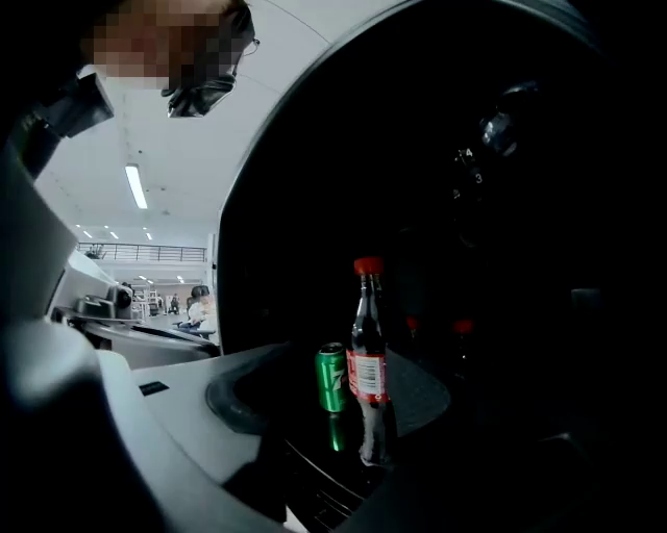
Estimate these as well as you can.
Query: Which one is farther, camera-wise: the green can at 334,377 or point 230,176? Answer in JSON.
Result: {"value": "point 230,176"}
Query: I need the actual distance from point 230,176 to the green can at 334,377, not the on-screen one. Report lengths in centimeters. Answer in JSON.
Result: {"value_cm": 298.4}
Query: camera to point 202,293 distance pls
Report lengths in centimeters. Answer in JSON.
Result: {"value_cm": 200.8}
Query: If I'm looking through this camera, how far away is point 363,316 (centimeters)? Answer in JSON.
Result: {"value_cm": 13.4}
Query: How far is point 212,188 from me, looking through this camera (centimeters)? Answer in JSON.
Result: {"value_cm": 220.1}
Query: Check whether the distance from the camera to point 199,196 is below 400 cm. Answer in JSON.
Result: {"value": true}
